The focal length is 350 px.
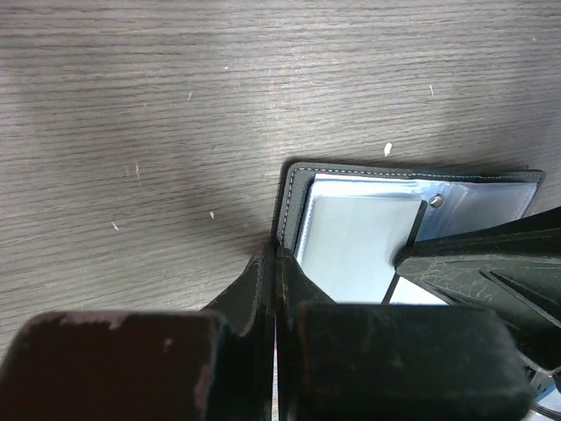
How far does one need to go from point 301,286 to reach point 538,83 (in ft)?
0.528

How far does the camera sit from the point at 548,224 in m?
0.143

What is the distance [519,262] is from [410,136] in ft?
0.224

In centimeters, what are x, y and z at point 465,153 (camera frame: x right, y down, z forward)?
(9.1, -2.9, 16.9)

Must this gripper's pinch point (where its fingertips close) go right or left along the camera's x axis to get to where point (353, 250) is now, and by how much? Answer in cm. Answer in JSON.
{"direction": "right", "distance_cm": 3.8}

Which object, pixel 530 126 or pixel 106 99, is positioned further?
pixel 530 126

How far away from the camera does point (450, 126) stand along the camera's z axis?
15.7 cm

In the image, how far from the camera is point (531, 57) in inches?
6.13

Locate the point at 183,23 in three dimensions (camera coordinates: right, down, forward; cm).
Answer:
(-2.9, -5.6, 10.1)

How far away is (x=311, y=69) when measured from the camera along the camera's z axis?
0.398ft

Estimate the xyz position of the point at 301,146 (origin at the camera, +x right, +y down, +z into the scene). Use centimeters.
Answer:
(0.8, -2.5, 13.4)

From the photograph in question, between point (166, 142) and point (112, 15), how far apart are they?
38 millimetres

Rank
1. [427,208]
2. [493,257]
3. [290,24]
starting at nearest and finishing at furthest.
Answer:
1. [290,24]
2. [493,257]
3. [427,208]

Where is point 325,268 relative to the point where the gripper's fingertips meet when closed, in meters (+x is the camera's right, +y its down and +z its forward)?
(0.024, 0.009, 0.014)

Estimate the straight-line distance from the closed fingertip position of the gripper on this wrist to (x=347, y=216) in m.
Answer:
0.037

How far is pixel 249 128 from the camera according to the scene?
0.404ft

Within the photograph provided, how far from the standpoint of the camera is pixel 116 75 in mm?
101

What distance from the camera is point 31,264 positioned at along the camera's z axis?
0.384ft

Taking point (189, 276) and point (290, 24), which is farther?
point (189, 276)

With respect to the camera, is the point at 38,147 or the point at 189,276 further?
the point at 189,276

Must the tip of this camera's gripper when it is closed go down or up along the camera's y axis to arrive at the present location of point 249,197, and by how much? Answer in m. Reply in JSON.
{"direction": "up", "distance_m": 0.024}

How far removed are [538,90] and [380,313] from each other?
190mm

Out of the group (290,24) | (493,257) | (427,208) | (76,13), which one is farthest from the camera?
(427,208)

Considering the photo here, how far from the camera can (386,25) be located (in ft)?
0.406

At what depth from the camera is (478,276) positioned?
0.149 meters

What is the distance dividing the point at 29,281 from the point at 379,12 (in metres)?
0.156
